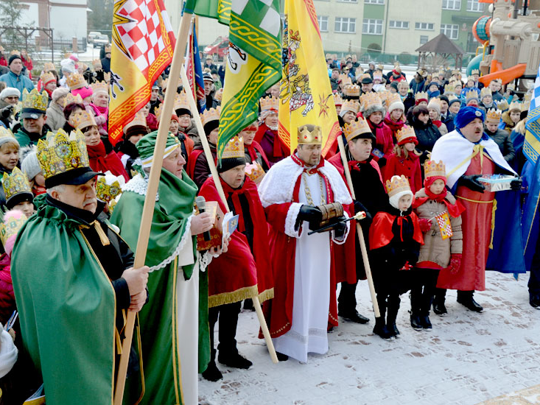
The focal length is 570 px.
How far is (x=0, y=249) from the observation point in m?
4.56

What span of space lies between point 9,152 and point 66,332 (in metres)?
3.26

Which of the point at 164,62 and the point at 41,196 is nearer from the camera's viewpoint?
the point at 41,196

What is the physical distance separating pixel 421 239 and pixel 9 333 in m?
3.85

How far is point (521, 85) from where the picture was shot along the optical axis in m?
20.0

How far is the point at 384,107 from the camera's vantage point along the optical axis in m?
8.42

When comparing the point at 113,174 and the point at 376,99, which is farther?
the point at 376,99

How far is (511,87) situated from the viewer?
20646 mm

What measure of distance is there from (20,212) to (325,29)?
53.4 meters

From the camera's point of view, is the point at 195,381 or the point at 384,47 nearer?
the point at 195,381

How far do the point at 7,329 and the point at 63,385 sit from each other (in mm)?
565

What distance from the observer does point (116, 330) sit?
10.4ft

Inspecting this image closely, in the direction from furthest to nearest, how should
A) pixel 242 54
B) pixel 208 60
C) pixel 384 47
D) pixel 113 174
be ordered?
pixel 384 47 > pixel 208 60 > pixel 113 174 > pixel 242 54

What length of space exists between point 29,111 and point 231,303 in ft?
12.3

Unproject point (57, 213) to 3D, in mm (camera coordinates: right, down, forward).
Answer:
(-1081, 55, 2925)

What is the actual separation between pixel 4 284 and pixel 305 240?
2632 millimetres

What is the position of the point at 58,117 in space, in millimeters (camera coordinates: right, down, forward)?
(-2873, -1157, 7803)

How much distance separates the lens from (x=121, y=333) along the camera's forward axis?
3283mm

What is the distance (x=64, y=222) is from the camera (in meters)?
2.93

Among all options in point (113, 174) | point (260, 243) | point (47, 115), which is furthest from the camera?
point (47, 115)

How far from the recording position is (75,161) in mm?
2920

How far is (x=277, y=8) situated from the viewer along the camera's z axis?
3.79 m

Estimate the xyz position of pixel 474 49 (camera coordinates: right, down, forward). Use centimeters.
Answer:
(2157, -1616, 5921)
